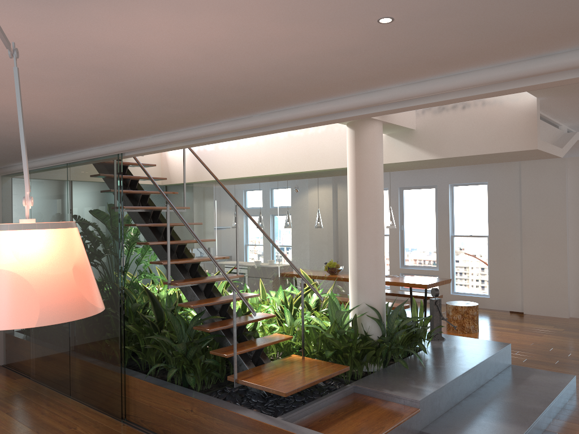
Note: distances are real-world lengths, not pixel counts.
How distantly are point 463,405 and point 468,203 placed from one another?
239 inches

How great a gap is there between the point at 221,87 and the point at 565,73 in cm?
152

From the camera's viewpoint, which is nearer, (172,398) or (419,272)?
(172,398)

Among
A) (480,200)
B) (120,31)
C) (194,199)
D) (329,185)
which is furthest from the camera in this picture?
(480,200)

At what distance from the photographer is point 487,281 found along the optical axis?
9.30 m

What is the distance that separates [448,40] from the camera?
6.00 feet

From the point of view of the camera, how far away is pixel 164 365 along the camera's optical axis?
406 cm

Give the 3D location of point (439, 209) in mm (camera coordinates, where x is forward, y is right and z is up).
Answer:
(9822, 2929, 138)

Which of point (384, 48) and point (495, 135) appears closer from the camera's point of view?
point (384, 48)

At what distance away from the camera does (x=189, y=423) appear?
3769 millimetres

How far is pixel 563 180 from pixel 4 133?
8.08 m

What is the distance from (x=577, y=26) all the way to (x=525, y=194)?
7609 millimetres

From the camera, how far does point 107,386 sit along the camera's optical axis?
174 inches

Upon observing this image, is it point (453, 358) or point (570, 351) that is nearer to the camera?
point (453, 358)

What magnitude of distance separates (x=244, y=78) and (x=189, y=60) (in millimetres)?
330

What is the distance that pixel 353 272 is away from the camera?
4.51m

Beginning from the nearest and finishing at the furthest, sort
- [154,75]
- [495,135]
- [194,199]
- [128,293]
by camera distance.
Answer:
[154,75] < [495,135] < [128,293] < [194,199]

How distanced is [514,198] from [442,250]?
1665 millimetres

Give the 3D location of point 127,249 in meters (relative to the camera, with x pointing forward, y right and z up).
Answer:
(5.92, -1.91, -0.38)

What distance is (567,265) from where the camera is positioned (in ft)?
27.1

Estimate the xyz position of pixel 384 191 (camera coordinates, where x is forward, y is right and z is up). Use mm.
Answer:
(10740, 2041, 539)

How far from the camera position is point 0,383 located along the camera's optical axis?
533 cm

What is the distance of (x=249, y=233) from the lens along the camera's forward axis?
22.2 feet
